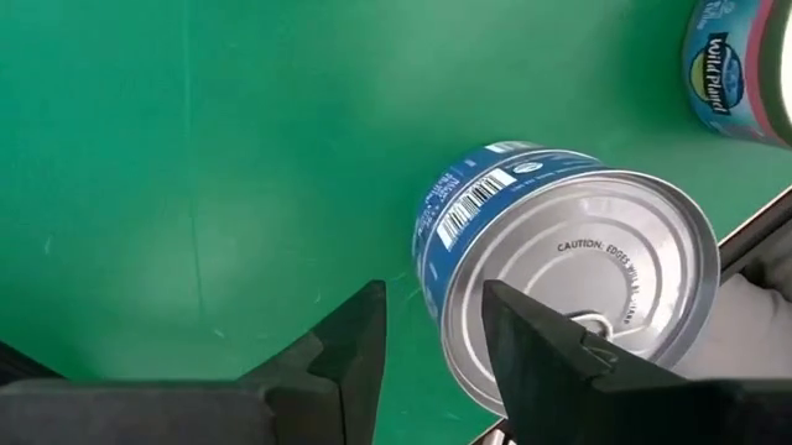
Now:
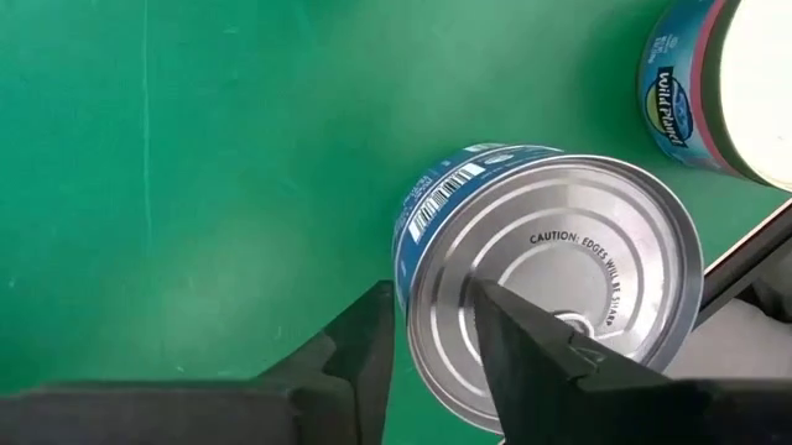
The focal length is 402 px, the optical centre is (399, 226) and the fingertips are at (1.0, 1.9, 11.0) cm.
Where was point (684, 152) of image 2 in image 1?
[726, 121]
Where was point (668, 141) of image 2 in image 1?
[710, 109]
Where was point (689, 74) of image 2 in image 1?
[747, 42]
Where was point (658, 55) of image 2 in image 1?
[710, 20]
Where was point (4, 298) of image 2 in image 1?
[38, 263]
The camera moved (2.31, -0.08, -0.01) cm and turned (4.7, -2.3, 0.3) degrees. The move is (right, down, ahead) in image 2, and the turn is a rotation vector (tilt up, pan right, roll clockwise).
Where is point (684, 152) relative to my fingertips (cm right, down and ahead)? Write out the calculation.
In image 1: (726, 121)
Lens distortion: small
With the camera's turn undone = (726, 121) rotated by (-4.7, 2.3, -0.3) degrees = (747, 151)
Disparity in x = 747 - 684 = 63 px
Pixels from centre = 747 - 399 = 348 px
Depth = (focal length × move right - pixels from centre × move ahead) / disparity = (402 × 2.31 - 348 × (-0.01)) / 63 = (928.62 - (-3.48)) / 63 = 932.1 / 63 = 14.8 cm
Right of the camera ≈ 10.7 cm
Down from the camera ≈ -2.7 cm
Offset = (right, down, depth) - fingertips = (10.7, -2.7, 14.8) - (1.0, 1.9, 11.0) = (9.7, -4.6, 3.8) cm
Would the fingertips close on that exact spot? no
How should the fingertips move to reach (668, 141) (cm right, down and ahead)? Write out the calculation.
In image 1: (710, 109)
Lens distortion: small
With the camera's turn undone = (710, 109) rotated by (-4.7, 2.3, -0.3) degrees = (729, 139)
Disparity in x = 729 - 668 = 61 px
Pixels from centre = 729 - 399 = 330 px
Depth = (focal length × move right - pixels from centre × move ahead) / disparity = (402 × 2.31 - 330 × (-0.01)) / 61 = (928.62 - (-3.3)) / 61 = 931.92 / 61 = 15.3 cm
Right of the camera ≈ 10.4 cm
Down from the camera ≈ -3.3 cm
Offset = (right, down, depth) - fingertips = (10.4, -3.3, 15.3) - (1.0, 1.9, 11.0) = (9.4, -5.2, 4.3) cm
Would the fingertips close on that exact spot? no
